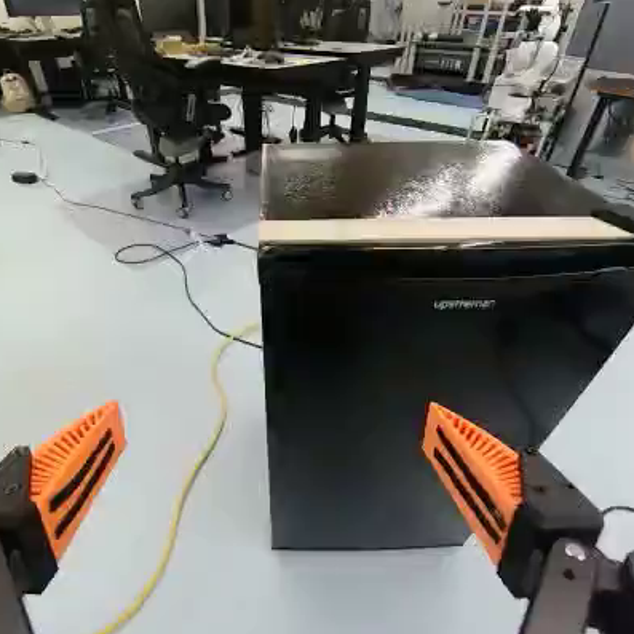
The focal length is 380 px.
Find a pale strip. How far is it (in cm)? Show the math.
Location: (451, 230)
Edge pixels: (259, 232), (617, 228)
Size in pixels = √((617 - 259)² + (232 - 228)²) = 358 px
True size ≈ 41.6 cm
Distance from the camera = focal length × true size / size in pixels = 380 × 41.6 / 358 = 44.2 cm
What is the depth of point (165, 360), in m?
1.386
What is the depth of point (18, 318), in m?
1.585
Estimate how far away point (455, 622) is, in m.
0.793
